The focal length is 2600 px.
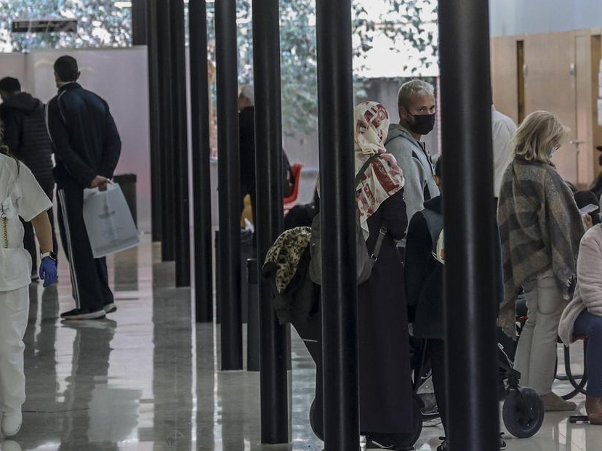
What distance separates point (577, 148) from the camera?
3134 cm

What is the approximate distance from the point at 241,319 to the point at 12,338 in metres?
3.57

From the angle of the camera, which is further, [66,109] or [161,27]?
[161,27]

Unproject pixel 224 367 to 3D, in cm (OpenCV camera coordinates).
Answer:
(-44, 82, 1499)

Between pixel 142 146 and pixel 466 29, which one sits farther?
pixel 142 146

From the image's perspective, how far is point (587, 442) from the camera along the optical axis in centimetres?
1141

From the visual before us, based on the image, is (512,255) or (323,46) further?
(512,255)

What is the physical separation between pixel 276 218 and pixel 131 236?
7.28 meters

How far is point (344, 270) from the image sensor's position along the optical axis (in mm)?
9035

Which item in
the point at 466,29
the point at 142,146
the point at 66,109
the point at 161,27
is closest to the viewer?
the point at 466,29

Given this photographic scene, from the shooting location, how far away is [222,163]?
15.6 m

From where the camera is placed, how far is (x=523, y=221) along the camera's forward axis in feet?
41.2

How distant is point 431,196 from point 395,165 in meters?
1.19

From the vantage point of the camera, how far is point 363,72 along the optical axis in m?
38.1

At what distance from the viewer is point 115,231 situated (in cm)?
1893

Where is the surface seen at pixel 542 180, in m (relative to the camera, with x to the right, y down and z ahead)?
(1.16, -0.22, 12.47)

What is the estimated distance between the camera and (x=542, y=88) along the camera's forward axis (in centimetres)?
3228

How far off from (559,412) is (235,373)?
8.51 feet

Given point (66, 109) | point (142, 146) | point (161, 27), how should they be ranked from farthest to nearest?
point (142, 146) > point (161, 27) > point (66, 109)

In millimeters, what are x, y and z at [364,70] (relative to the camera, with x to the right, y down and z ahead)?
(932, -2270, 38118)

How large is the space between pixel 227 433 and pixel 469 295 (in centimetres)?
549

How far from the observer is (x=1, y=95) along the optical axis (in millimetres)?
22851

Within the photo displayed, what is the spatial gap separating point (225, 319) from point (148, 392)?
133 centimetres
